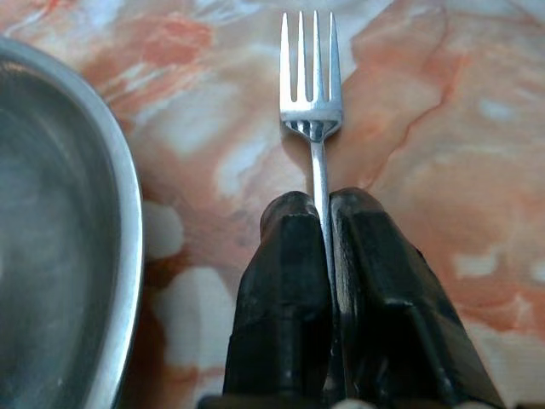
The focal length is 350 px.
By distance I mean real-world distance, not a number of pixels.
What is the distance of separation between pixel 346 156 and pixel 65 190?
92 millimetres

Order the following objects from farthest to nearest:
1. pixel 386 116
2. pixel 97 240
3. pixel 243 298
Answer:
pixel 386 116 > pixel 97 240 > pixel 243 298

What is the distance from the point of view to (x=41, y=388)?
8.5 centimetres

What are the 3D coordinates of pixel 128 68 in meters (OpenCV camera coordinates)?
(-0.063, -0.059, 0.149)

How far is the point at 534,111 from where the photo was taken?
0.13 meters

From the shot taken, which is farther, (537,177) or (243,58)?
(243,58)

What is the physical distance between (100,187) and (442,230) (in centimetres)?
9.9

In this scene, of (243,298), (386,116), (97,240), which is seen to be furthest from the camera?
(386,116)

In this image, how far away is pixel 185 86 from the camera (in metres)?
0.14

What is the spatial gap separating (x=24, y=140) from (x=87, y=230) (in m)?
0.04

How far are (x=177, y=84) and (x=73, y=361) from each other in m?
0.11

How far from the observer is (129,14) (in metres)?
0.17

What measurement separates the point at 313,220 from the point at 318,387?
0.124 ft

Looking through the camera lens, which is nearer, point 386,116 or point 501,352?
point 501,352

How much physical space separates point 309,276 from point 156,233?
0.06 metres

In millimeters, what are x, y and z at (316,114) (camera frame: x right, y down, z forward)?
(17, -33, 128)

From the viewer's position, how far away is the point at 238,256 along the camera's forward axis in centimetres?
10.1

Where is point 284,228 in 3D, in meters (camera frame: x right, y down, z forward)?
(0.003, 0.006, 0.085)

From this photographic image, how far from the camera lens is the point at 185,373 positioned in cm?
8.6

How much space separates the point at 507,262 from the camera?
3.86 inches

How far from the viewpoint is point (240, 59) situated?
15.0cm

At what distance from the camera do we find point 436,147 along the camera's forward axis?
120mm

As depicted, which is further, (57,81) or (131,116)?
(131,116)
